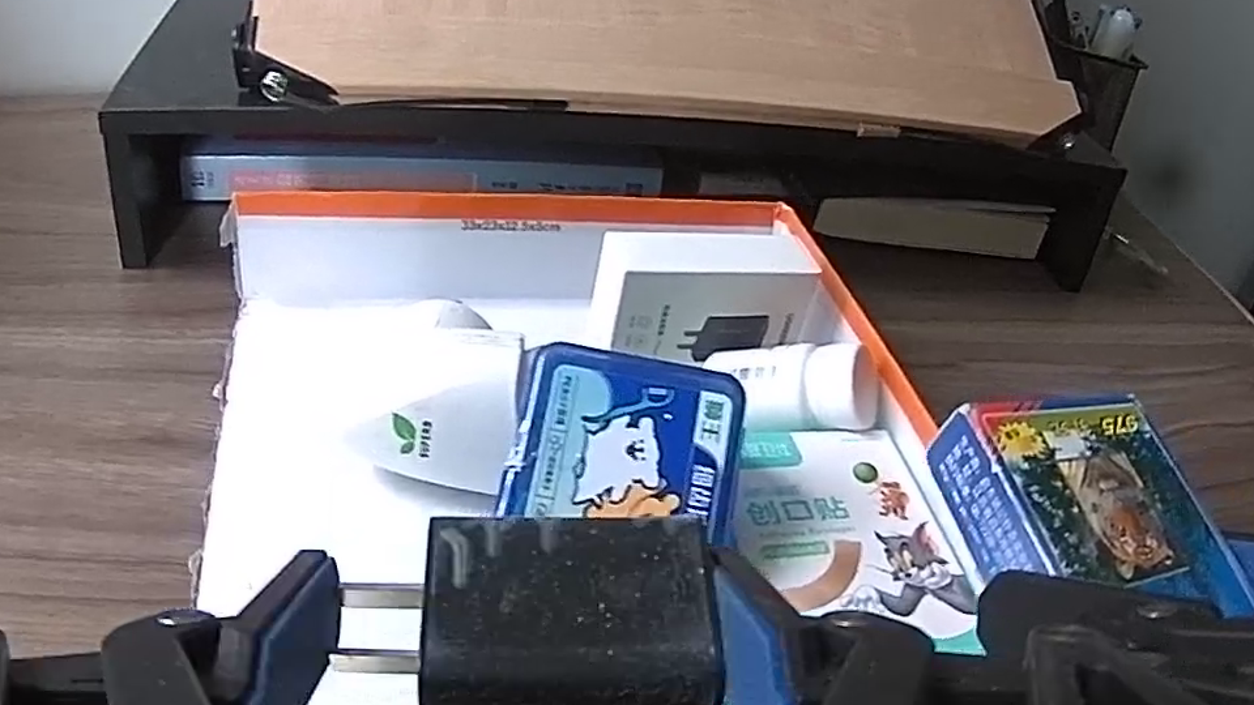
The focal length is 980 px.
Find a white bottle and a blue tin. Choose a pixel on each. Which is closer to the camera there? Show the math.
White bottle: pixel (800, 380), depth ≈ 31.2 cm
Blue tin: pixel (623, 452), depth ≈ 24.9 cm
Compare the depths: 24.9 < 31.2
Closer to the camera: blue tin
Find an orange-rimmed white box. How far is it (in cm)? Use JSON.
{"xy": [512, 210], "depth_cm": 38.6}
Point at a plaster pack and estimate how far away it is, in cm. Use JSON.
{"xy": [852, 550], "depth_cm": 26.6}
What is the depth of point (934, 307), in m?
0.441
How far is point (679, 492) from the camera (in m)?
0.245
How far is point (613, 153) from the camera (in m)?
0.464
